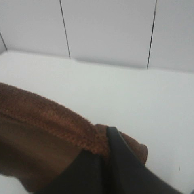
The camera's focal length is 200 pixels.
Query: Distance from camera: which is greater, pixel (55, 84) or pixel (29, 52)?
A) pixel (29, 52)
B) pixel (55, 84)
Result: A
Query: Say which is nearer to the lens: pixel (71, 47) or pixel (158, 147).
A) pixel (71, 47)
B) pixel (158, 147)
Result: B
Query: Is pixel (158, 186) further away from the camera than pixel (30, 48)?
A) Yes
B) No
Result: B
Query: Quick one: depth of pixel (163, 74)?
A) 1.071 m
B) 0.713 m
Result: B
